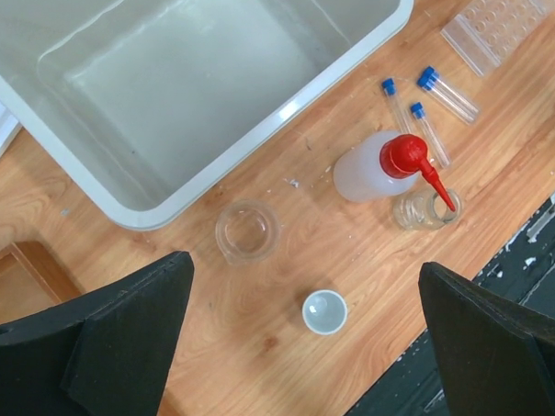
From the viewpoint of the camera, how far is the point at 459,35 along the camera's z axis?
449 millimetres

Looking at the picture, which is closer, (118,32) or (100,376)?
(100,376)

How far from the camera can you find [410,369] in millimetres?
435

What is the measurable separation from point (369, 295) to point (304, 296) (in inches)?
2.92

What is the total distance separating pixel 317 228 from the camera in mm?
435

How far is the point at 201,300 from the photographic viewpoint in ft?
1.367

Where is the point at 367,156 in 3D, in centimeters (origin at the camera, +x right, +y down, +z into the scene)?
(7.8, -4.5, 34.2)

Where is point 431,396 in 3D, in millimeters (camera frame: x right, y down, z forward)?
(176, 215, 435)

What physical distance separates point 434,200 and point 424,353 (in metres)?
0.188

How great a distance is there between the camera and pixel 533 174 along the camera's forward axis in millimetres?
468

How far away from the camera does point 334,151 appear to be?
0.442m

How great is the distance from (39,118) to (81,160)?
0.036 metres

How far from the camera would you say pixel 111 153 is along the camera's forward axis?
0.383 m

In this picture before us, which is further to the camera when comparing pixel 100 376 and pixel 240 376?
pixel 240 376

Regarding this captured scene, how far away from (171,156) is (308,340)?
242mm

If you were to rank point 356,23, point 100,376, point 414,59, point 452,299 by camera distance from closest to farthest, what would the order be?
point 100,376
point 452,299
point 356,23
point 414,59

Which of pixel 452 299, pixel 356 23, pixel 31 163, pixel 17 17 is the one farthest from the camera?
pixel 31 163

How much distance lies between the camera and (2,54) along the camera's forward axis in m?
0.312

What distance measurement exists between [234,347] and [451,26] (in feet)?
1.437

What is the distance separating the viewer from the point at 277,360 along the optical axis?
1.382ft

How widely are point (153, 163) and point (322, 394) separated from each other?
0.994ft

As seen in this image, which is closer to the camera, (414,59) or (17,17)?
(17,17)

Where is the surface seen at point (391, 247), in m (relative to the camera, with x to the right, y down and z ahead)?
(0.130, 0.045, 0.443)
